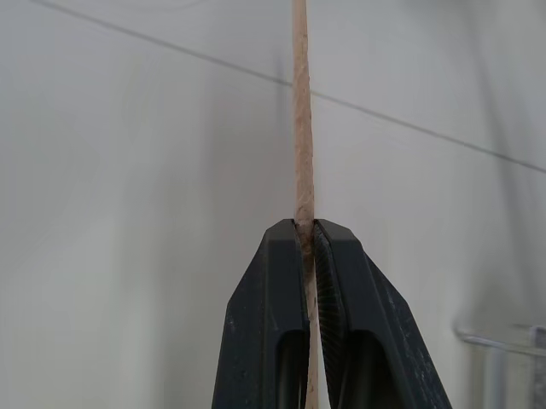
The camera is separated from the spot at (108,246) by 13.5 cm.
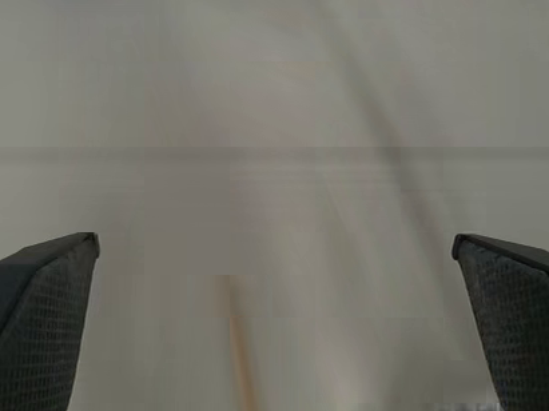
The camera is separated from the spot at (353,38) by 29.9 cm.
